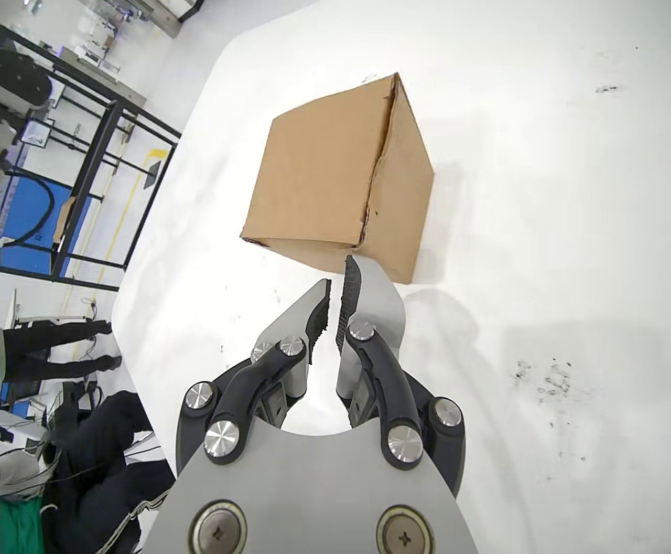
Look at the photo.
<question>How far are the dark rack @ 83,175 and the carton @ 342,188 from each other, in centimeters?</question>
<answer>150 cm</answer>
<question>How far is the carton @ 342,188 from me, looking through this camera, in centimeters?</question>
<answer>11 cm</answer>
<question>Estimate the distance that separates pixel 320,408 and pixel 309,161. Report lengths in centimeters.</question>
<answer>17 cm</answer>
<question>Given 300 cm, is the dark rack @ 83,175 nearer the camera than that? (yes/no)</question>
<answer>yes</answer>
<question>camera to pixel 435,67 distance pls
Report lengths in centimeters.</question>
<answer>18 cm</answer>
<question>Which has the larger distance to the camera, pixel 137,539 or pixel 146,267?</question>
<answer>pixel 137,539</answer>
